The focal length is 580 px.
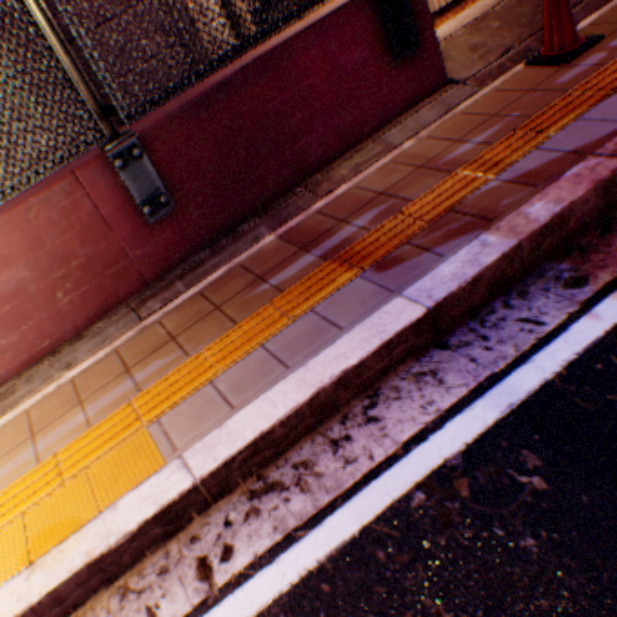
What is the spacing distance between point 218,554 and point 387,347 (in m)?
1.23

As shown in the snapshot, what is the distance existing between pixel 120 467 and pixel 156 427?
28 centimetres

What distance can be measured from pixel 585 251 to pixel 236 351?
1874 millimetres

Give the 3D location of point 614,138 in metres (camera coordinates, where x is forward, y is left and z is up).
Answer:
(3.48, -1.68, 0.93)

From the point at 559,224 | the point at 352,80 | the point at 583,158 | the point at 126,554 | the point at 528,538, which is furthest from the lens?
the point at 352,80

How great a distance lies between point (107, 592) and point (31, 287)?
7.49ft

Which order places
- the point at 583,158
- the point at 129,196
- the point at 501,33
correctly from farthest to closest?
the point at 501,33 > the point at 129,196 > the point at 583,158

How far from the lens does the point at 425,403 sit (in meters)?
2.67

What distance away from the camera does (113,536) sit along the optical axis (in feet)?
7.99

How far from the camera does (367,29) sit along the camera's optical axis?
4608 millimetres

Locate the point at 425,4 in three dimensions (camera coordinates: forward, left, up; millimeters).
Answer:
(4791, -875, 2334)

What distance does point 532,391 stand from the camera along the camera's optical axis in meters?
2.52

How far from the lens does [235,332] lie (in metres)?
3.40

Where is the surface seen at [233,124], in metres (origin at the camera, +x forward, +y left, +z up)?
(4.30, 0.57, 1.32)

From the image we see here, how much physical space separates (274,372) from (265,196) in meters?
2.05

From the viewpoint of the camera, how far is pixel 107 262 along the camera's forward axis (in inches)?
162

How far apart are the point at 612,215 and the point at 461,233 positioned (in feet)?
2.49

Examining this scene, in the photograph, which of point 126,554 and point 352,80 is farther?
point 352,80

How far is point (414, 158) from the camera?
171 inches

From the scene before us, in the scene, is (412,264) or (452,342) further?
(412,264)

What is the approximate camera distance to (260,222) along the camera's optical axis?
4.47 m

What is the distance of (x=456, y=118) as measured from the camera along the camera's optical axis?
15.2ft
